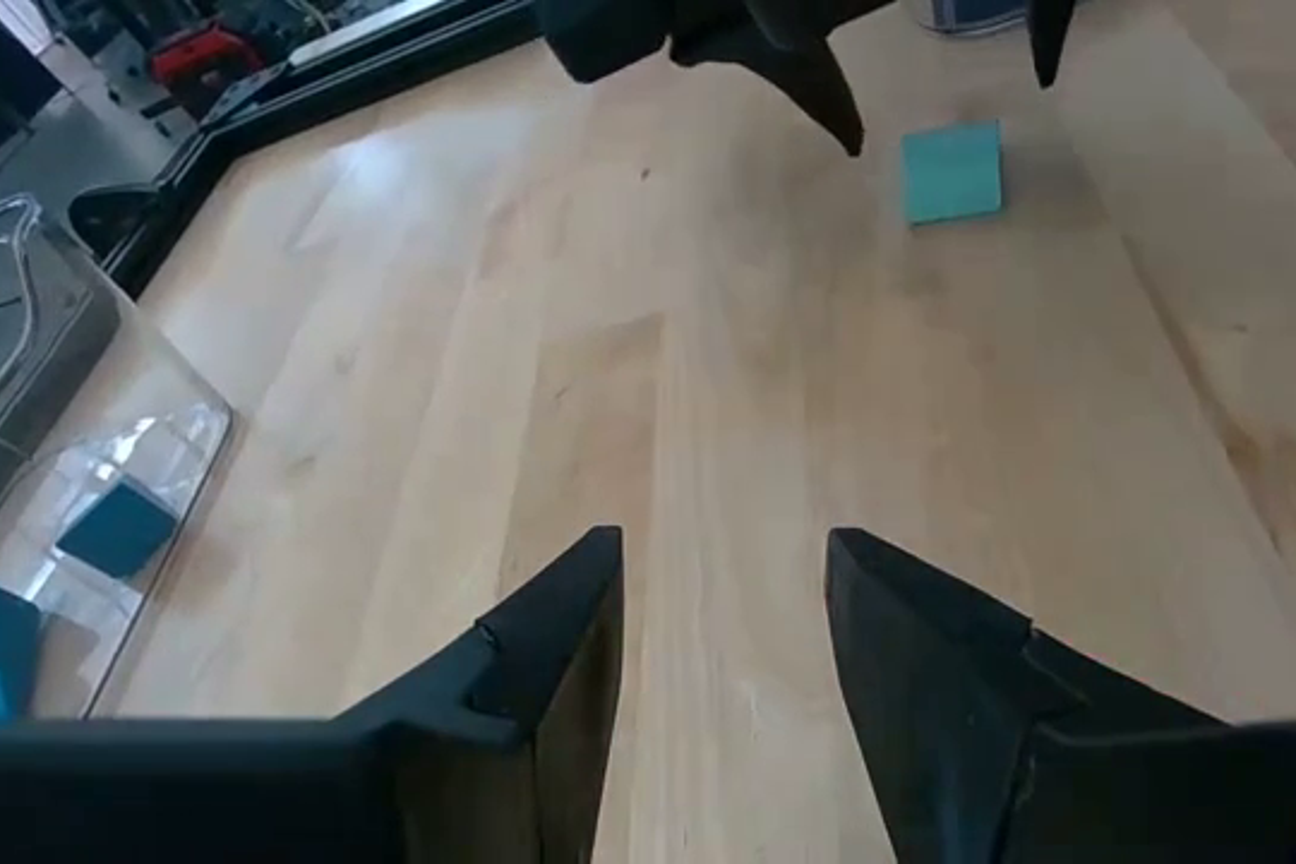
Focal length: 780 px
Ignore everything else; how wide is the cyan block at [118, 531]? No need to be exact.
About 3 cm across.
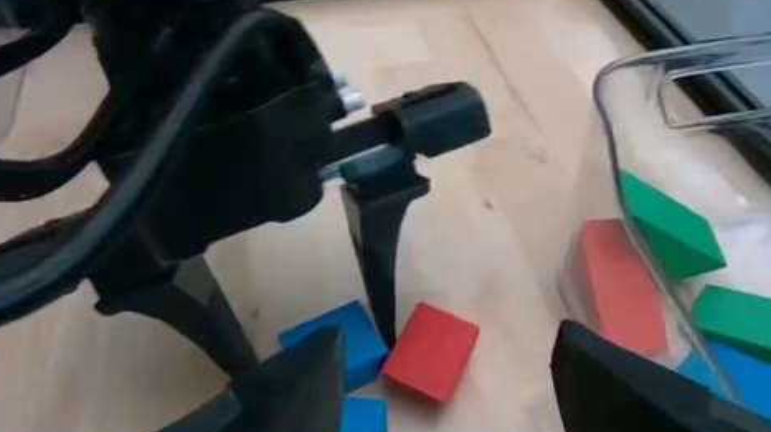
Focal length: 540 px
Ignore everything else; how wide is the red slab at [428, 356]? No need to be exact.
About 3 cm across.
